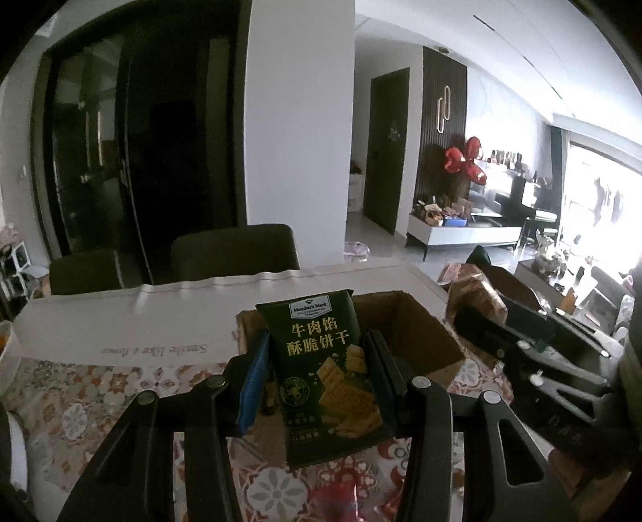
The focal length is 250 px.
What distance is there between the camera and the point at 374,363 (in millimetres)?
97

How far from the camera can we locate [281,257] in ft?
2.281

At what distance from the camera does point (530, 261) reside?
1597 millimetres

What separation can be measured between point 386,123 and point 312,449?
11.126 ft

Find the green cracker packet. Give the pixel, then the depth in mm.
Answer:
[327, 374], 106 mm

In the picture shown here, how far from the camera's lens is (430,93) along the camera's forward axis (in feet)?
6.004

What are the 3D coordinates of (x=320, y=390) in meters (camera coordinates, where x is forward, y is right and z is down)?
(0.104, 0.001, 0.053)

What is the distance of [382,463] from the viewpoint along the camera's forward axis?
9.76 inches

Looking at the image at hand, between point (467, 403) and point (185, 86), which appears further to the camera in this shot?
point (185, 86)

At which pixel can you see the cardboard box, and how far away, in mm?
(417, 333), 316 mm

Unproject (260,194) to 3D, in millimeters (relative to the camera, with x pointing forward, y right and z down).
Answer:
(1279, -317, -431)

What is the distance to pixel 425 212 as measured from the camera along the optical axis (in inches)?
87.79

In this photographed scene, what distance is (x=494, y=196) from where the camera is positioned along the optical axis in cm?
262.1

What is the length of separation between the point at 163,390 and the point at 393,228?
298.0 centimetres

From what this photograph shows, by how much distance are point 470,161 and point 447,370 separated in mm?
2876

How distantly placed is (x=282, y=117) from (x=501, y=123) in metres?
3.057

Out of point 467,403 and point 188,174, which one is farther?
point 188,174

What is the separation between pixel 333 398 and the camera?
102 millimetres

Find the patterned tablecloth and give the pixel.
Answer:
(64, 406)

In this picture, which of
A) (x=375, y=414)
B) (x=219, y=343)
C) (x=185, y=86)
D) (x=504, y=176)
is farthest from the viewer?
(x=504, y=176)
